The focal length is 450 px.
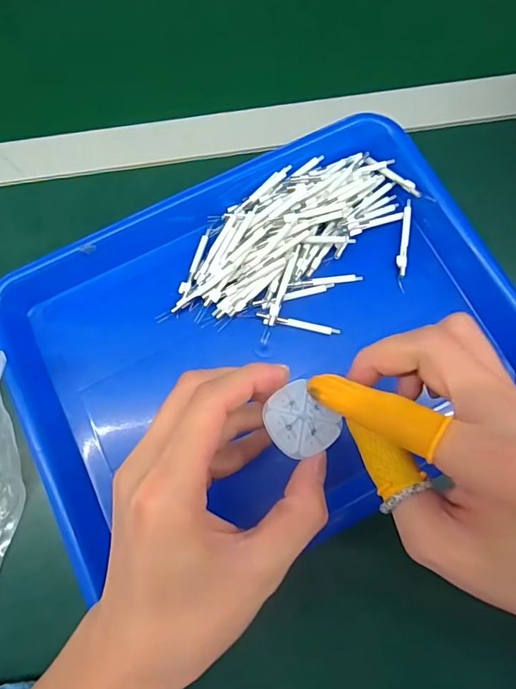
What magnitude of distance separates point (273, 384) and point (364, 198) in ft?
0.648

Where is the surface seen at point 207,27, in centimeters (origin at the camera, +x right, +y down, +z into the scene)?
(-12.1, -74.9, 102.6)

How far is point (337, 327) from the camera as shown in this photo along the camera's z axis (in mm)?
315

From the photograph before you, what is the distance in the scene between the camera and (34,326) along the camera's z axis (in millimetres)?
313

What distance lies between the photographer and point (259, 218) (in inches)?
12.37

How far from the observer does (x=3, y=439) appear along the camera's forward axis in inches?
10.93

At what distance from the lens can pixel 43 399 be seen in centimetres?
29.3

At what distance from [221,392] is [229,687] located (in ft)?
0.734

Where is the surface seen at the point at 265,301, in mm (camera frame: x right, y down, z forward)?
(5, -31, 315)

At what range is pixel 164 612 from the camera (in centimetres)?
18.2

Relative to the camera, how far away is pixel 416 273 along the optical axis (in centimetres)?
32.9

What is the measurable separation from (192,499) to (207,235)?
8.36 inches

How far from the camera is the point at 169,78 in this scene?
1.025 meters

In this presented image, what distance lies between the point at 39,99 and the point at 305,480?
2.708 feet

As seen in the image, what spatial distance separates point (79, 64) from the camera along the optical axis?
2.612ft

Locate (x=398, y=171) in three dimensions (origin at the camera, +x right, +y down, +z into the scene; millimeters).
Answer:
(105, -130, 333)

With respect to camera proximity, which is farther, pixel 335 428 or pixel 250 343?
pixel 250 343

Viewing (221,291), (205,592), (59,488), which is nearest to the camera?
(205,592)

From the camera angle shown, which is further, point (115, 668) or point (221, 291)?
point (221, 291)

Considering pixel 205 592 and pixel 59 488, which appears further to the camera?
pixel 59 488

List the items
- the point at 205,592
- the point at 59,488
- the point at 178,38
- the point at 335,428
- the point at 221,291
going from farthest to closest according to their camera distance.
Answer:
1. the point at 178,38
2. the point at 221,291
3. the point at 59,488
4. the point at 335,428
5. the point at 205,592

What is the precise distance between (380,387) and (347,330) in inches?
3.77

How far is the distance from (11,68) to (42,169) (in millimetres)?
496
